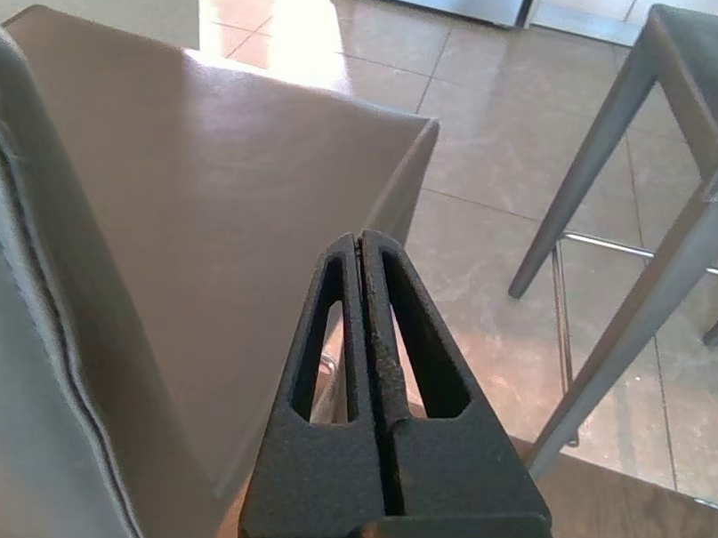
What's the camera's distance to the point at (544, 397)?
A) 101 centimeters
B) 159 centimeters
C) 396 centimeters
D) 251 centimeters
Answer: A
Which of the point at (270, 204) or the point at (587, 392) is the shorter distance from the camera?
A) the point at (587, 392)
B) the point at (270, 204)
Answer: B
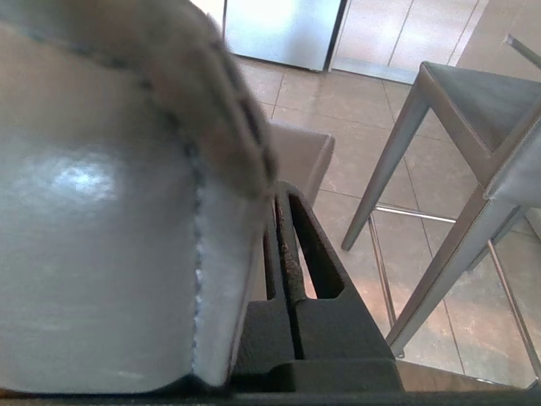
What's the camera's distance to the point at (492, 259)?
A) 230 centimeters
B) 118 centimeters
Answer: B
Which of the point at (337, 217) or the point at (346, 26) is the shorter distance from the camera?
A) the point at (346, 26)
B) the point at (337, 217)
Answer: B
